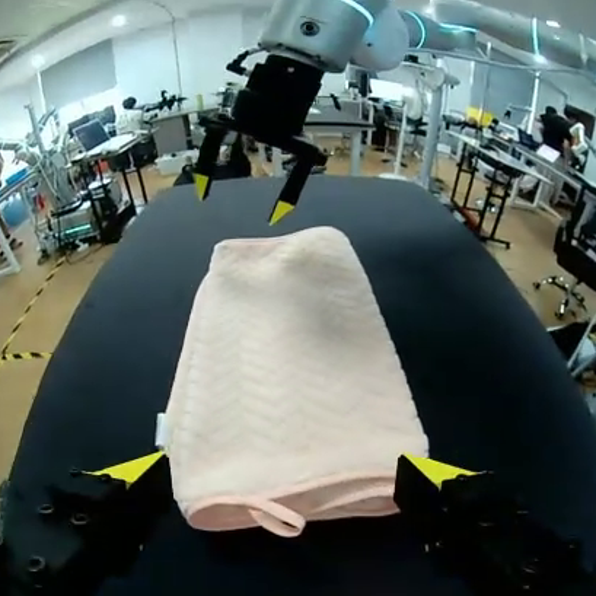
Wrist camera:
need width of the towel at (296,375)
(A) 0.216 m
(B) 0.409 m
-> A
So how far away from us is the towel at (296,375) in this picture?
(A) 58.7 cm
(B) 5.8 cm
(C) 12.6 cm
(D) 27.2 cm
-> D
